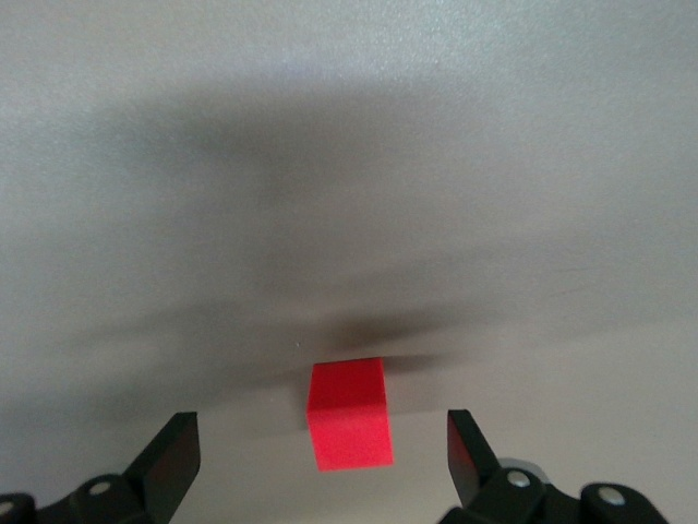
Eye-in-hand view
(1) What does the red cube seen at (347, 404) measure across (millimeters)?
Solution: 35
